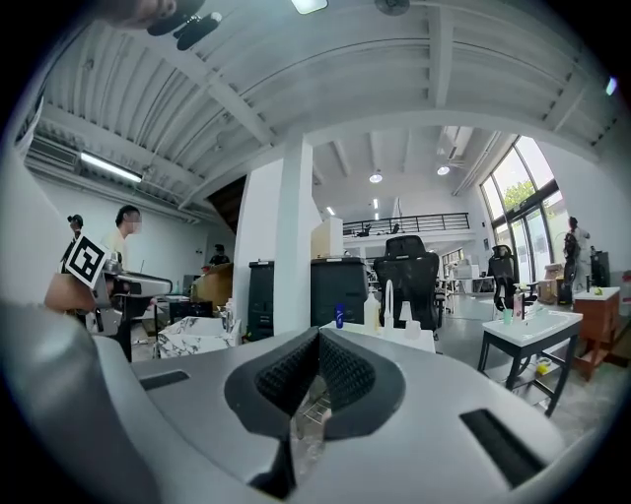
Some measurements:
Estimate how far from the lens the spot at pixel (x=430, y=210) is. Depth: 587.9 centimeters.
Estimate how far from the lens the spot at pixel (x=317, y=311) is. Depth: 131.0 centimeters.
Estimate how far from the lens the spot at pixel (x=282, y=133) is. Depth: 152.1 centimeters.
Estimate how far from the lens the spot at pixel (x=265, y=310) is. Depth: 150.1 centimeters.
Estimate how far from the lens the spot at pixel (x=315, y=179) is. Depth: 733.7 centimeters.
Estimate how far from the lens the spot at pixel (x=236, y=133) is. Depth: 147.1 centimeters.
